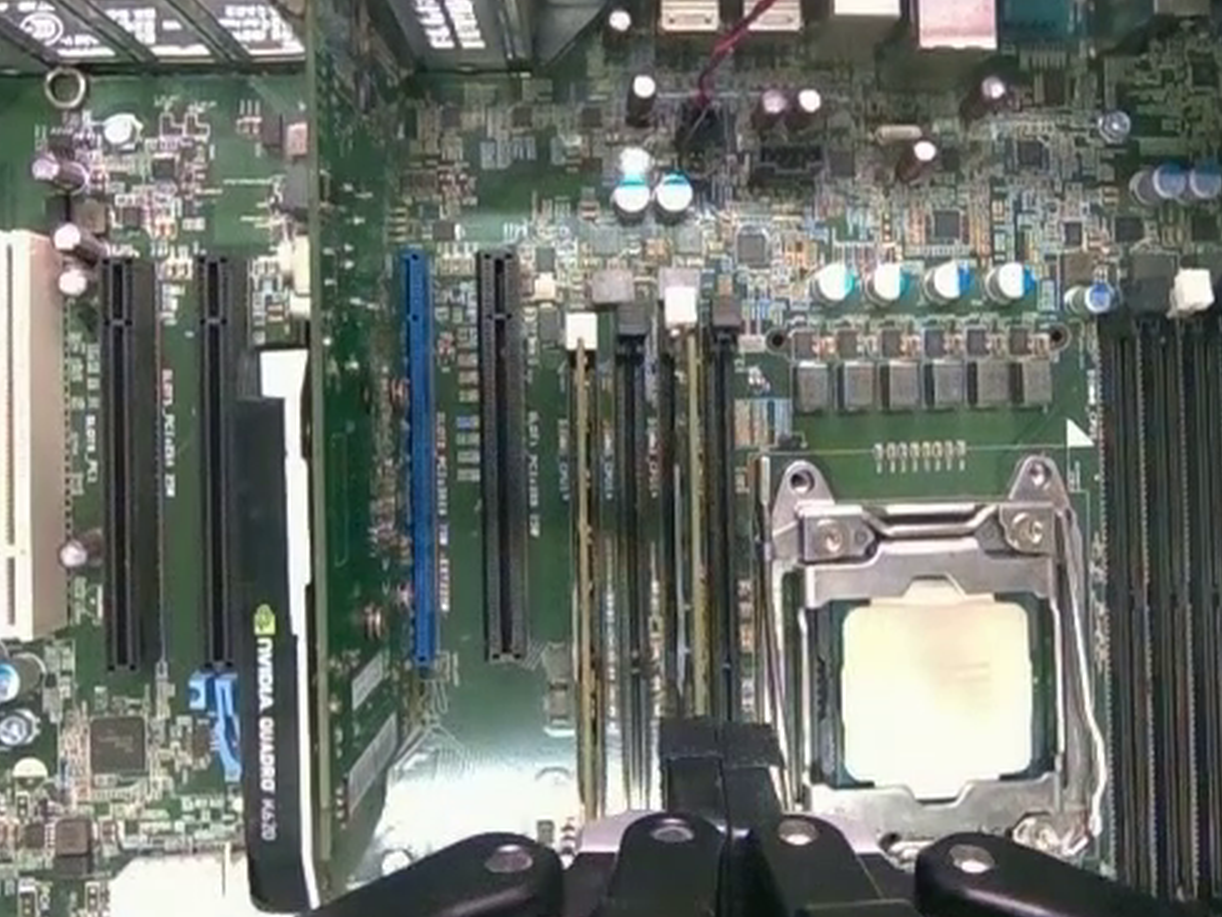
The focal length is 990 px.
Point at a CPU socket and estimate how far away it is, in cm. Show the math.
Pixel: (935, 675)
Edges: (769, 663), (1089, 650)
Apparent span = √((1089 - 769)² + (663 - 650)²) = 320 px
Physical span ≈ 7.4 cm
Distance = focal length · physical span / apparent span = 990 · 7.4 / 320 = 22.9 cm
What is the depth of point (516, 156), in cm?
22.7
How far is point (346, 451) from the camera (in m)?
0.166
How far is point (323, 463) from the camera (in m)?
0.154
